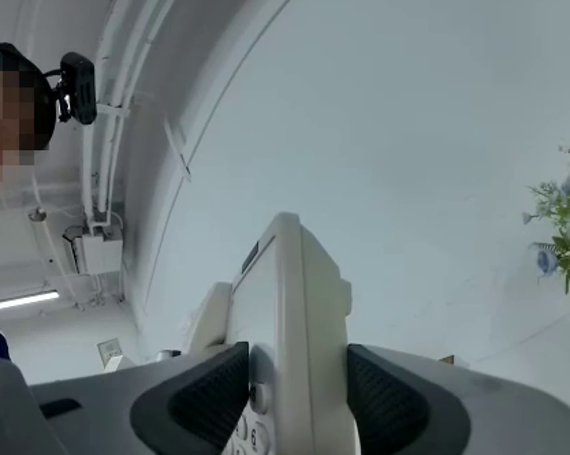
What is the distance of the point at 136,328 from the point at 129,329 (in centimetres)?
18.5

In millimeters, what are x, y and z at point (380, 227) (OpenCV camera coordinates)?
(246, -3, 502)

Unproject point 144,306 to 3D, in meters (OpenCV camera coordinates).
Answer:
(-2.002, 1.073, 2.479)

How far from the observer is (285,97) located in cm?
68.9

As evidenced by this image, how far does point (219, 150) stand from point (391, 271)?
90.9 centimetres

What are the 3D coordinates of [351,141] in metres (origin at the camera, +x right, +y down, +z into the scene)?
(0.183, -0.242, 0.540)

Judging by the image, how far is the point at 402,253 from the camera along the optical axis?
46.6 cm

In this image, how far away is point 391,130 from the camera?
466 mm

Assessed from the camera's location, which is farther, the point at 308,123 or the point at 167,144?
the point at 167,144

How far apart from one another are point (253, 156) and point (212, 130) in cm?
38.9

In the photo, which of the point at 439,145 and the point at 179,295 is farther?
the point at 179,295

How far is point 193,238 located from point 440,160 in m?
1.245

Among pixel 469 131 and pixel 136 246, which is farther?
pixel 136 246

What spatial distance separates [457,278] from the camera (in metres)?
0.378

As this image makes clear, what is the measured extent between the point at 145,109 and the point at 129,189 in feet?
3.279

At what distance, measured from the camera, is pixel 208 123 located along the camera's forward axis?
3.399ft

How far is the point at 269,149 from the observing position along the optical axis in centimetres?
74.8

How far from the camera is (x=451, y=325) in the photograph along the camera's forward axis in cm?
37.8

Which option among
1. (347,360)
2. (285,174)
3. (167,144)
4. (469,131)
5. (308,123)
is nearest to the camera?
(347,360)

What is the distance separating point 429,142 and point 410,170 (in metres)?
0.080

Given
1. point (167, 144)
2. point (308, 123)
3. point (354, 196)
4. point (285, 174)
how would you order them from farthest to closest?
point (167, 144) → point (285, 174) → point (308, 123) → point (354, 196)

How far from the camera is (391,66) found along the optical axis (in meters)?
0.443

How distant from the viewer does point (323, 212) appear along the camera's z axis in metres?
0.614
